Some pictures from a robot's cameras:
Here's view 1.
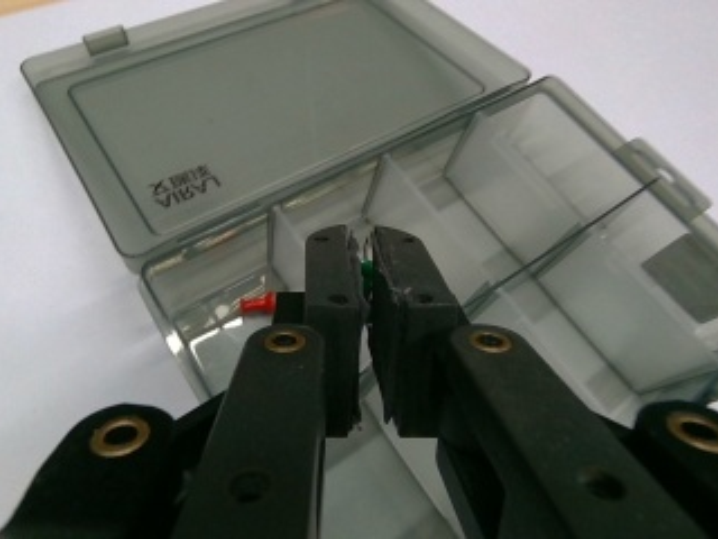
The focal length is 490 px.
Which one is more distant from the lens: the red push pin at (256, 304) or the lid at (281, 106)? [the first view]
lid
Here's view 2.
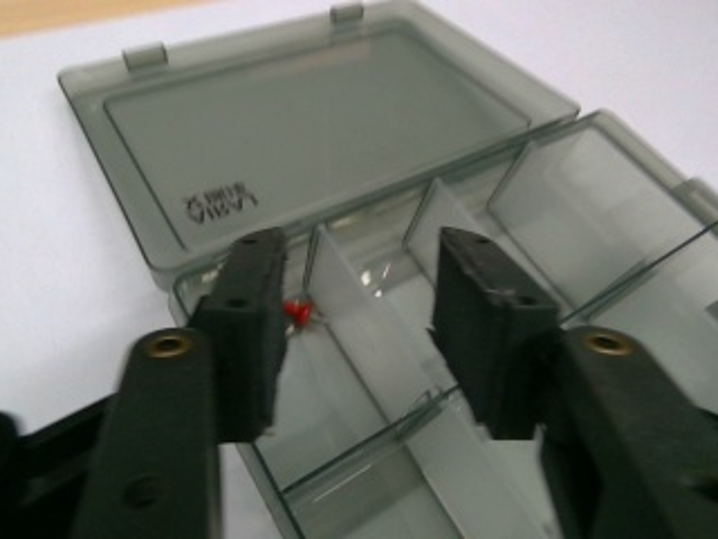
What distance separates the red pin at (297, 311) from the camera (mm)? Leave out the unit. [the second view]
175
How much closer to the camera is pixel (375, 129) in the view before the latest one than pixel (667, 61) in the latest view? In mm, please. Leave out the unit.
94
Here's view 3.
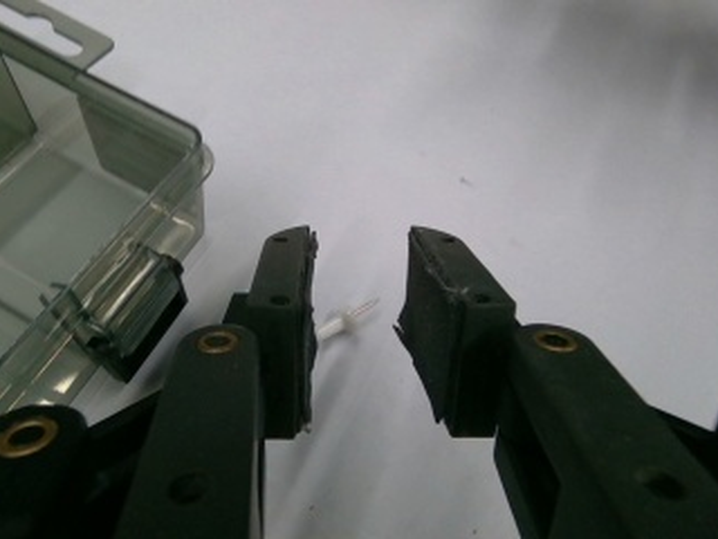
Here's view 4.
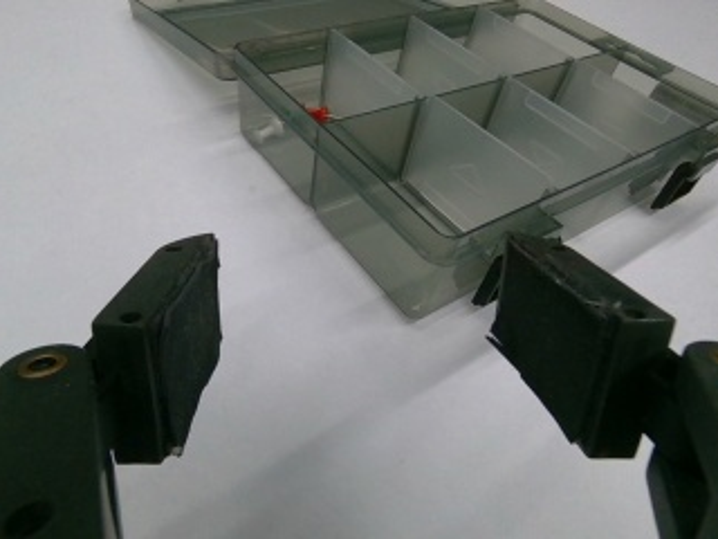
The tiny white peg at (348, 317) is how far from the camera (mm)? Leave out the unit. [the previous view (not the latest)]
142
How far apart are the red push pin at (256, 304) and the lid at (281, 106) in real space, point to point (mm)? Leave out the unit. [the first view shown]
105
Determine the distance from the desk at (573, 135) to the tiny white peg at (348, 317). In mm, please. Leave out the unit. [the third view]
131
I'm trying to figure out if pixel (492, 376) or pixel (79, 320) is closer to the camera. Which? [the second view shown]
pixel (492, 376)
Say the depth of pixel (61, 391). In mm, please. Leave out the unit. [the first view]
162
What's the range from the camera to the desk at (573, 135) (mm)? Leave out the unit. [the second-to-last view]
206
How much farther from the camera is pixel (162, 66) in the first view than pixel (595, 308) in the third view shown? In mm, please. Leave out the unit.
64
